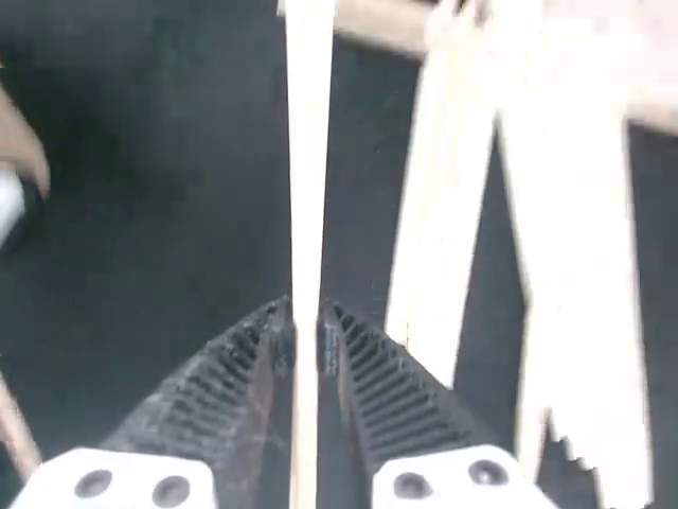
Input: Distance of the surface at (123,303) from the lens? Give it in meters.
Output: 0.185 m
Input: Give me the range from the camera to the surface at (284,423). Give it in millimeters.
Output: 188 mm
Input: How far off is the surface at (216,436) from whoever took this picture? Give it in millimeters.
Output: 85 mm
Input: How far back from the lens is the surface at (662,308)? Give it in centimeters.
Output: 20.5 cm
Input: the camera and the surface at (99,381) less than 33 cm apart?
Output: Yes
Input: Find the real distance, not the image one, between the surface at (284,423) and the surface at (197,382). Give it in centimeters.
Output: 10.1 cm
